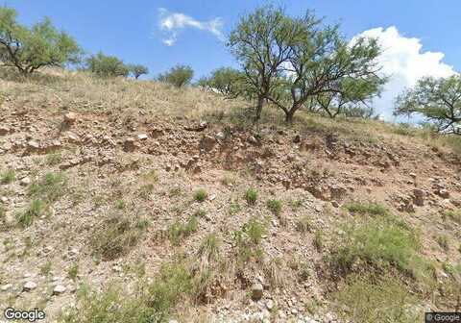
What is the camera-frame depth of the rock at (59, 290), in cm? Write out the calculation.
Opposite edges: (52, 289), (66, 289)
Real span parallel to the image plane ~ 19.5 cm
Span in pixels = 66 - 52 = 14 px
Focal length ~ 210 px
Distance from the camera = focal length * real span / span in pixels = 210 * 19.5 / 14 = 292.5 cm
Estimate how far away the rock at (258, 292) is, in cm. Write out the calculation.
Opposite edges: (257, 282), (257, 300)
Real span parallel to the image plane ~ 28.6 cm
Span in pixels = 300 - 282 = 18 px
Distance from the camera = focal length * real span / span in pixels = 210 * 28.6 / 18 = 333.7 cm
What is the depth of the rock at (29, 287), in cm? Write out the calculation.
Opposite edges: (22, 286), (36, 286)
Real span parallel to the image plane ~ 19.8 cm
Span in pixels = 36 - 22 = 14 px
Distance from the camera = focal length * real span / span in pixels = 210 * 19.8 / 14 = 297.0 cm
